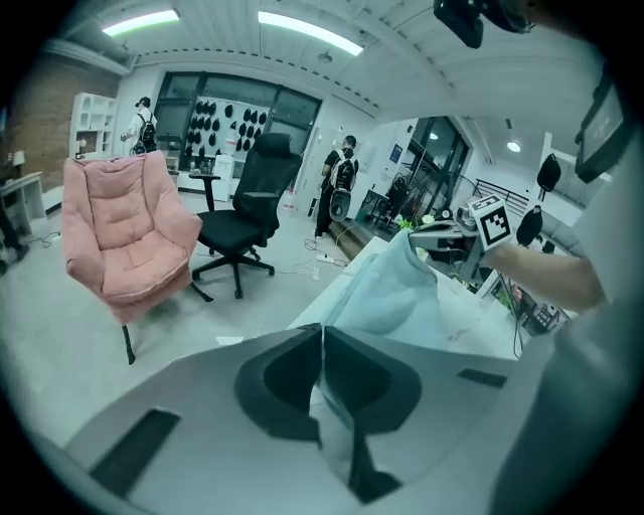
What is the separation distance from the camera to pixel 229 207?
2.401m

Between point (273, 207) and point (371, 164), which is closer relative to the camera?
point (273, 207)

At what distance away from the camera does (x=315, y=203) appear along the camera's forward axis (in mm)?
2933

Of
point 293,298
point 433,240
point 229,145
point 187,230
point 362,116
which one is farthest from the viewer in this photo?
point 362,116

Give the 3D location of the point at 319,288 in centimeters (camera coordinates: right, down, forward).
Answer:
(-1.5, 31.9, 138.9)

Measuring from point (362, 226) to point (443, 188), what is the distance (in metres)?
4.183

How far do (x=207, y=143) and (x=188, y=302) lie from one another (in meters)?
3.278

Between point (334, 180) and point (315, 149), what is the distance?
99.5 centimetres

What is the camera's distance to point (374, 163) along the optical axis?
3140mm

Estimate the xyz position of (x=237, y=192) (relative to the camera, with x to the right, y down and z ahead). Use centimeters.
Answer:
(-67.8, -50.2, 110.6)

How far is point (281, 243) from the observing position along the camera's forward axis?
6.075 ft

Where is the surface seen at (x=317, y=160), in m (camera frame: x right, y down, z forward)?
(-0.065, -1.717, 2.533)

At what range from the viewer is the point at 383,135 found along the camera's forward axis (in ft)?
9.475

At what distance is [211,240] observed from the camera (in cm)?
74.5

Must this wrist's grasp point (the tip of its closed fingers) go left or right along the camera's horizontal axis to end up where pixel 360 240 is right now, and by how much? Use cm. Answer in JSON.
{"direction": "right", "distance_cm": 64.3}

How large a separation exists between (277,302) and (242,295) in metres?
0.262

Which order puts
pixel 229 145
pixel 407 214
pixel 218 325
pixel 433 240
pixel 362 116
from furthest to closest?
pixel 407 214
pixel 362 116
pixel 229 145
pixel 218 325
pixel 433 240

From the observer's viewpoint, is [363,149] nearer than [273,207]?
No

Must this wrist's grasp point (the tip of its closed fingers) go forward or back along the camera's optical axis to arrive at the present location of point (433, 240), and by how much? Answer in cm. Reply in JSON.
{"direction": "forward", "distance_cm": 13.6}

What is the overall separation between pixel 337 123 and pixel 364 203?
6.139 ft

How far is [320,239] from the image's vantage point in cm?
235.6

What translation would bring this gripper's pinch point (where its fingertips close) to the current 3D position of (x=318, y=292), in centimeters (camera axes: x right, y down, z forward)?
(-3.1, 29.0, 122.4)

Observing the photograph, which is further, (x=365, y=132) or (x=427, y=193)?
(x=427, y=193)

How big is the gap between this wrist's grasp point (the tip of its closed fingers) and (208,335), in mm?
966

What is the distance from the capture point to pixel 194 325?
69.6 cm

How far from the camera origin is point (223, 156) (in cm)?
209.5

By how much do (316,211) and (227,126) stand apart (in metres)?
2.589
